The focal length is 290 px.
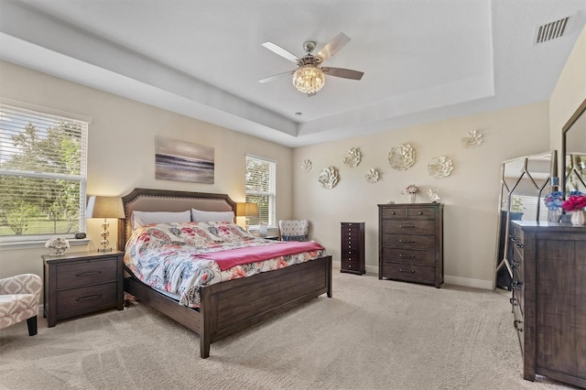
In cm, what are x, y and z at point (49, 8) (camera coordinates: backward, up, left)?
(-262, 168, 219)

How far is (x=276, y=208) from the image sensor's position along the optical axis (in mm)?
6422

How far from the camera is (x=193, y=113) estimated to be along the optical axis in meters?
4.61

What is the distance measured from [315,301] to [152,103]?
3.61 m

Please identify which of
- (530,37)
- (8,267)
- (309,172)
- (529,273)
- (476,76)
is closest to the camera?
(529,273)

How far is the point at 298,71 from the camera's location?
2.91 m

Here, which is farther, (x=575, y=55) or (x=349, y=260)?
(x=349, y=260)

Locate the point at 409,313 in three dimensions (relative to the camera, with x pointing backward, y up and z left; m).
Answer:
(-3.34, -1.37, -1.34)

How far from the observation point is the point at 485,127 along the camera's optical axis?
4.53 metres

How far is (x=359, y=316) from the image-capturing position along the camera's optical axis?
325 cm

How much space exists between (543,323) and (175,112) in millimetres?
4922

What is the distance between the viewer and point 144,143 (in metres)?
4.24

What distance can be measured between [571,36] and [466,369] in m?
2.97

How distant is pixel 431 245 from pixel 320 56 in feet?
10.9

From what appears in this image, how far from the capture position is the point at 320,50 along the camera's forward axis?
2902 millimetres

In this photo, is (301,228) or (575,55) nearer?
(575,55)

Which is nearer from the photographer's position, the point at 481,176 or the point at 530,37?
the point at 530,37

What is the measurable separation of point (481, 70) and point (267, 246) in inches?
136

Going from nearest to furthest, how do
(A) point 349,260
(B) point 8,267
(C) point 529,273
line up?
(C) point 529,273 → (B) point 8,267 → (A) point 349,260

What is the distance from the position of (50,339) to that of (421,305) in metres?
3.94

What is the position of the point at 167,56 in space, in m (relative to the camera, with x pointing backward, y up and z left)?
(-3.40, 1.62, 1.47)

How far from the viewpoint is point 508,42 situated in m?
2.69

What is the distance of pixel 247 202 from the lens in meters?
5.67
